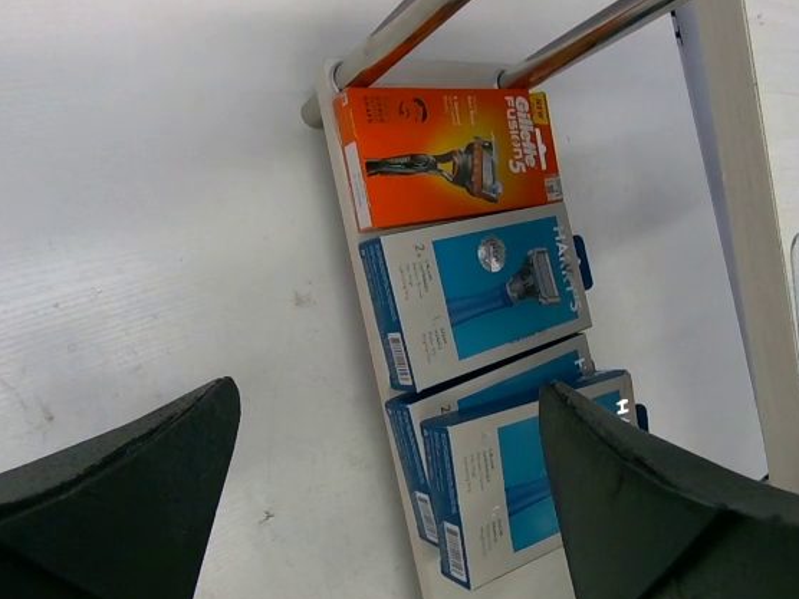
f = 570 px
How far off is the orange box located at 433,154 from the hand's fingertips?
A: 21.6 centimeters
B: 15.0 centimeters
C: 31.3 centimeters
D: 10.4 centimeters

C

How far off is the blue box located at 564,361 from the hand's fingertips?
A: 22.0 centimeters
B: 35.1 centimeters

B

How far off is the blue-and-white box located at 472,293 from the hand's fingertips?
A: 6.5 centimeters
B: 13.6 centimeters
C: 28.5 centimeters

C

